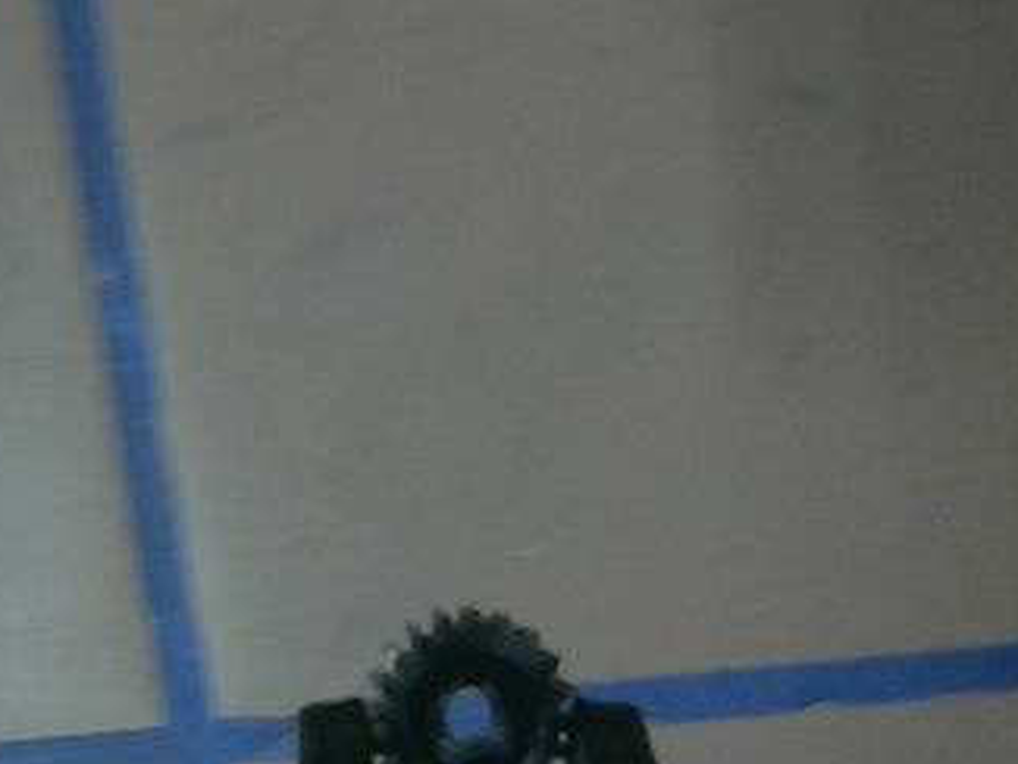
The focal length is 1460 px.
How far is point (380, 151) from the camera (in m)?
0.272
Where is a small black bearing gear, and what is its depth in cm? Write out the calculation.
Pixel: (468, 709)
Edge pixels: (370, 711), (564, 724)
Size in the image = sqrt((564 - 370)^2 + (724 - 711)^2) = 194 px
Physical size: about 2.0 cm
Depth = focal length * physical size / size in the image = 1460 * 2.0 / 194 = 15.1 cm
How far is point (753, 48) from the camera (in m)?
0.268
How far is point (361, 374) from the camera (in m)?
0.277
